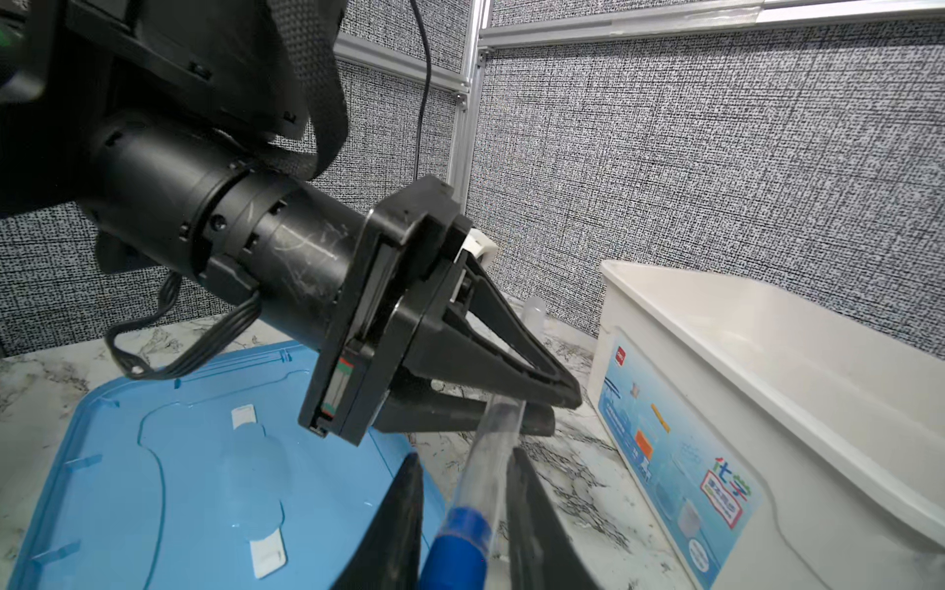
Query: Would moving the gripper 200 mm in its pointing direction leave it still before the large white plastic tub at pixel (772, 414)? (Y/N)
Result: N.
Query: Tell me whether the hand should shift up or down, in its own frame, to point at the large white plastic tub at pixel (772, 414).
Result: You'd move down.
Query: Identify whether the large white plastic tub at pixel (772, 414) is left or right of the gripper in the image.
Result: Right, judging by the image.
